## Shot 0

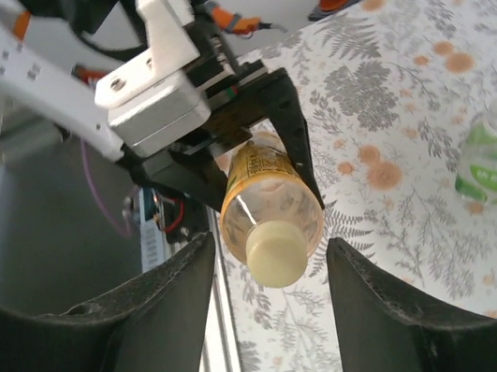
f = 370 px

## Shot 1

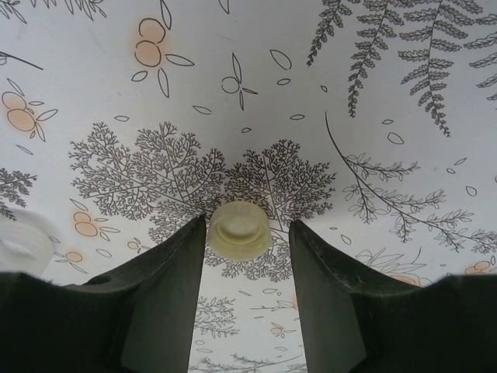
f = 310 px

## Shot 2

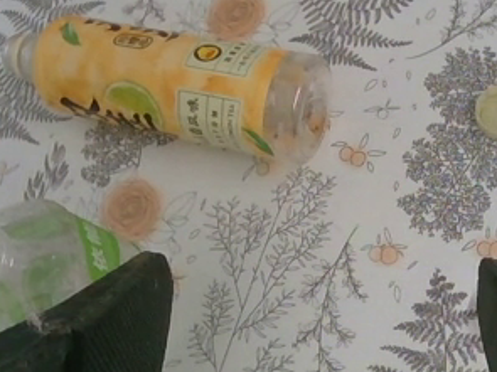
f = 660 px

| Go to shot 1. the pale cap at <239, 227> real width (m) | 0.03 |
